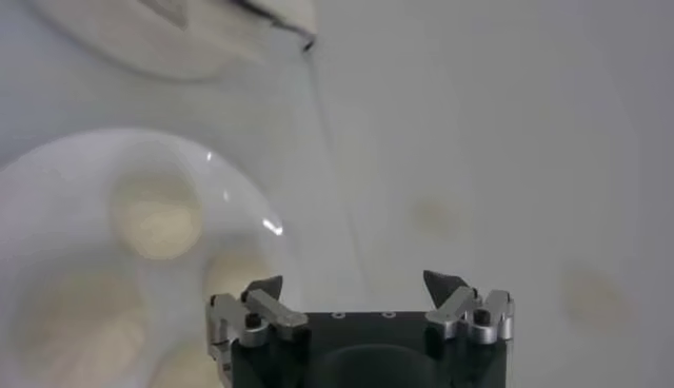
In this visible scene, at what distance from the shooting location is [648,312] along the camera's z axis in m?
0.420

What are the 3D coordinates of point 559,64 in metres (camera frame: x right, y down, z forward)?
(0.302, -0.185, 0.470)

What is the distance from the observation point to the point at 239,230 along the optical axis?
0.414m

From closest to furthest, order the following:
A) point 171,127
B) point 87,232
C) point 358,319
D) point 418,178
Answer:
point 358,319 → point 87,232 → point 171,127 → point 418,178

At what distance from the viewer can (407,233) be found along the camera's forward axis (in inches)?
22.17

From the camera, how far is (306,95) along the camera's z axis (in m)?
0.556

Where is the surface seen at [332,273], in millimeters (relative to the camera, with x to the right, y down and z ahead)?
(-12, 116, 552)

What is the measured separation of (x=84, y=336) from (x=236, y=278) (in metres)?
0.152

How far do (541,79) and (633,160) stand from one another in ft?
0.507

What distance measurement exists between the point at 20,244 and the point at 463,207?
0.498 metres

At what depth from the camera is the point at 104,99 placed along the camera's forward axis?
12.93 inches

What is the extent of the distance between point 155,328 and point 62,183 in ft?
0.463

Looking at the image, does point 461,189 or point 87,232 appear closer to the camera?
point 87,232

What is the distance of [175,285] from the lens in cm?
33.0

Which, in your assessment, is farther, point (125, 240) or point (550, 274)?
point (550, 274)

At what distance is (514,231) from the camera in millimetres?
488

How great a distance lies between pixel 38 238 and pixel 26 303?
0.148 ft

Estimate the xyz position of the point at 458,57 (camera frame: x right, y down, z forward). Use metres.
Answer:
(0.184, -0.221, 0.533)

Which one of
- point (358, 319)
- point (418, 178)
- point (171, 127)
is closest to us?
point (358, 319)

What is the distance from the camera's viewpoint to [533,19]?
487mm

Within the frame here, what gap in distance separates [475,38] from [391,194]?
270 millimetres

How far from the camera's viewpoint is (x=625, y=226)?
0.428m

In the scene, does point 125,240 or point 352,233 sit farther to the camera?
point 352,233
